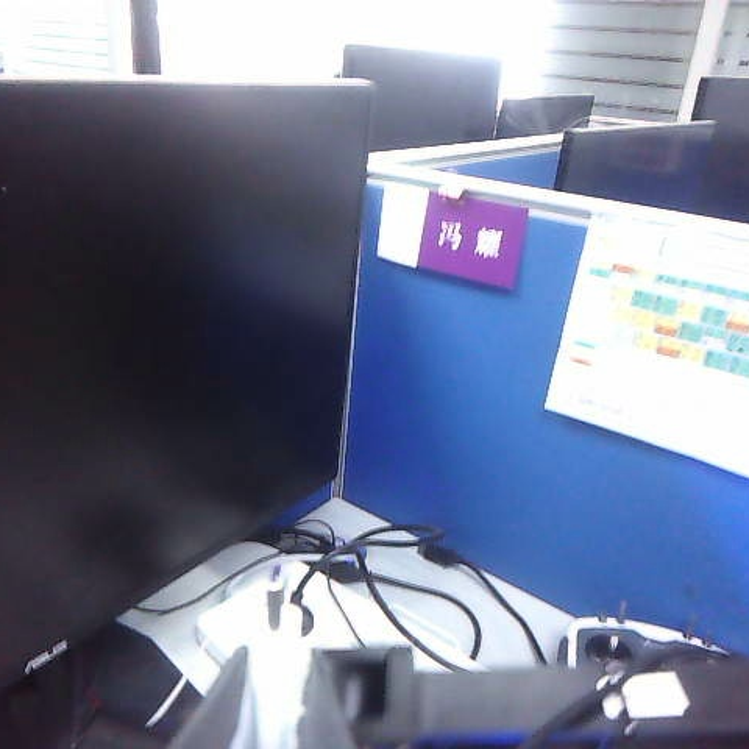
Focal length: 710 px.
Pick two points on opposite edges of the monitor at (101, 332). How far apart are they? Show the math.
True span ≈ 35.1 cm
Opposite edges: (101, 81), (101, 623)
Span in the image = 623 − 81 = 542 px
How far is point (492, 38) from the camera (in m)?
2.015
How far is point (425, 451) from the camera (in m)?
0.887
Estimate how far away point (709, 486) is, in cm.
67.6
